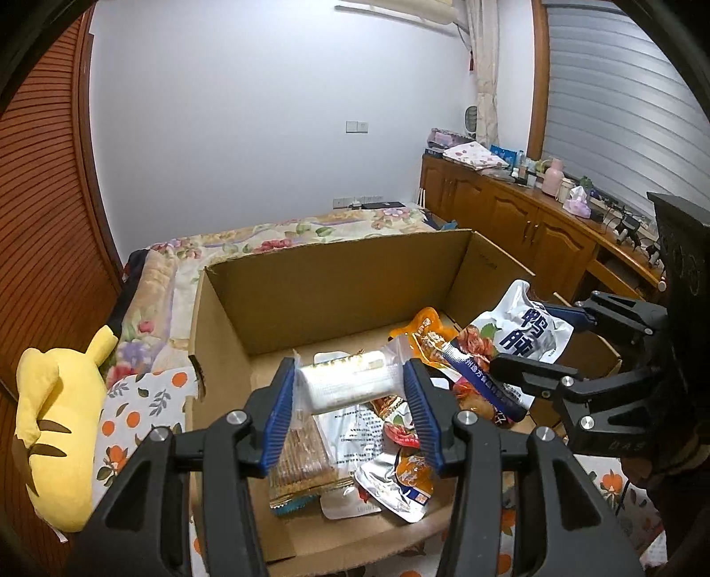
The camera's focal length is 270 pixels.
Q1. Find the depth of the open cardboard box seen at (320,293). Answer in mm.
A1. 280 mm

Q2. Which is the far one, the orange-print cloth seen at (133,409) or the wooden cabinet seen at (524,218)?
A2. the wooden cabinet

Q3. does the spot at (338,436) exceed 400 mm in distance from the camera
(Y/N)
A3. N

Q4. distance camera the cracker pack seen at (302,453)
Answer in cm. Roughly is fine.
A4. 18 cm

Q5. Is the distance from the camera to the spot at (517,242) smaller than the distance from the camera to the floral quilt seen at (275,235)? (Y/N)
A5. N

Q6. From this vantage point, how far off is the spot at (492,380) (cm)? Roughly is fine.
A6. 14 cm

